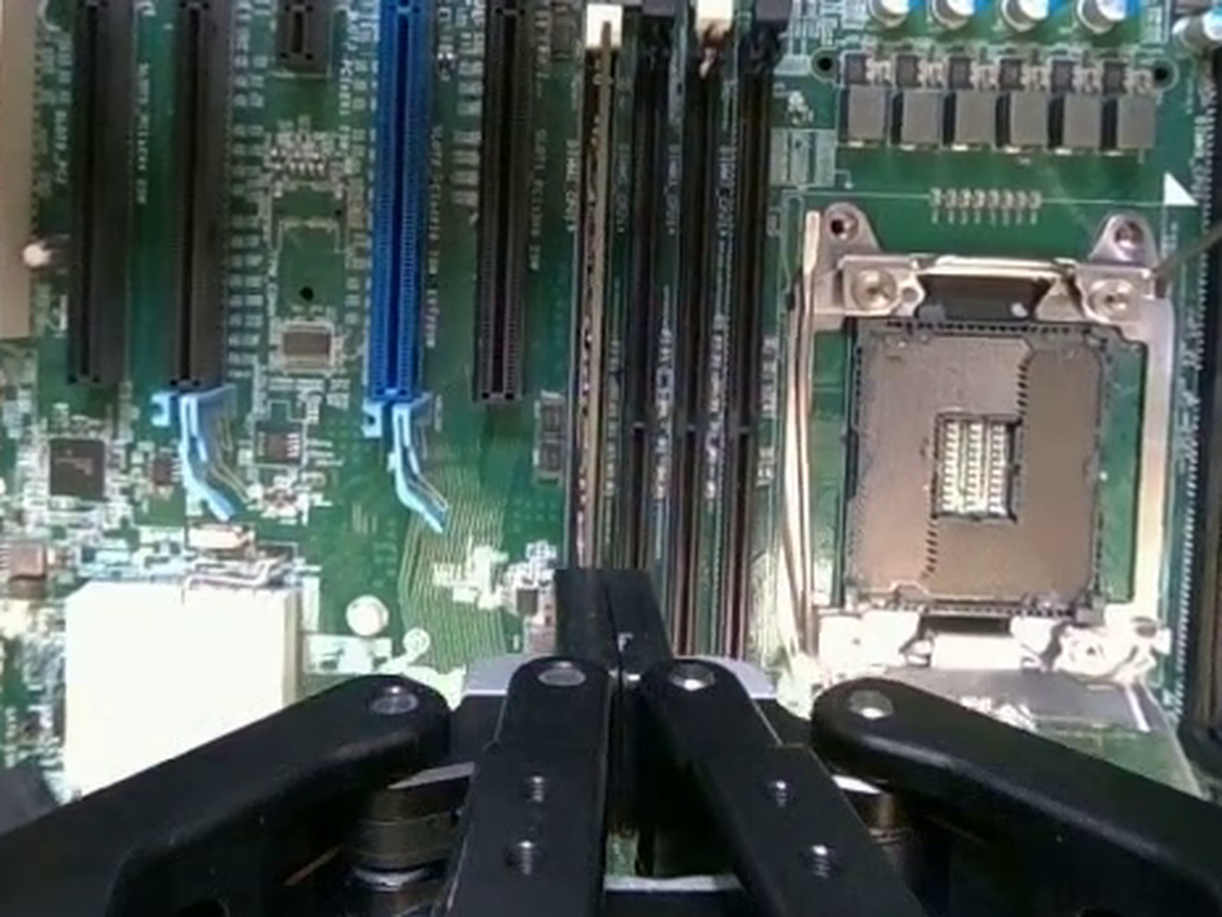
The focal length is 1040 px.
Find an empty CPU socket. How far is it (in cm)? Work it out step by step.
Pixel: (978, 428)
Endpoints: (969, 612), (981, 325)
Size in pixels = √((981 - 969)² + (612 - 325)²) = 287 px
True size ≈ 5.8 cm
Distance = focal length × true size / size in pixels = 1040 × 5.8 / 287 = 21.0 cm
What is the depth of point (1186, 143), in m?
0.205
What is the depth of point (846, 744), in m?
0.101
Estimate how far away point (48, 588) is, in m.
0.216
